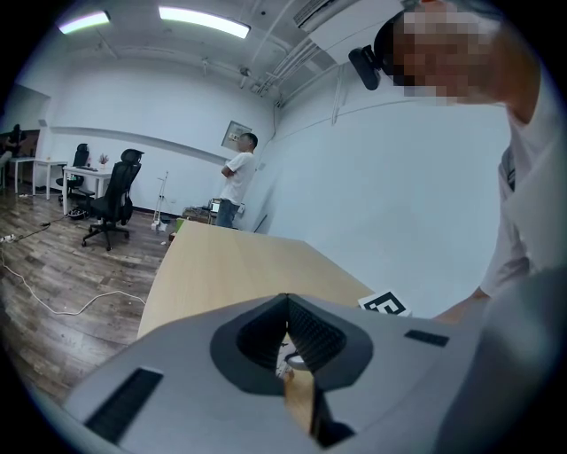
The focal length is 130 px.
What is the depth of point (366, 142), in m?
0.887
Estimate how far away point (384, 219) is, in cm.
74.2
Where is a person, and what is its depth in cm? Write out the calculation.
Pixel: (237, 177)
Opposite edges: (222, 174), (248, 184)
Size in pixels = √((248 − 222)² + (184 − 174)²) = 28 px
Physical size ≈ 32.9 cm
Distance from the camera = focal length × physical size / size in pixels = 130 × 32.9 / 28 = 152.8 cm
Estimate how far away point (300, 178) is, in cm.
152.8
